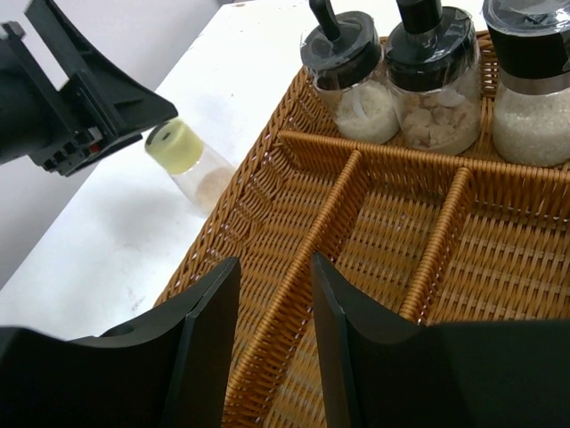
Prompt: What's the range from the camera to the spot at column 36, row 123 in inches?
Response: Approx. 8.9 inches

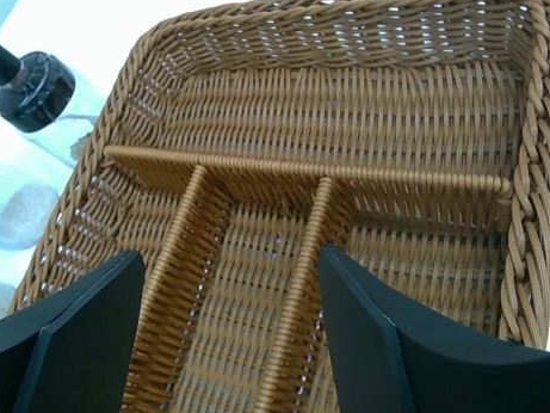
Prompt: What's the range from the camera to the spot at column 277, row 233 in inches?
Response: Approx. 12.0 inches

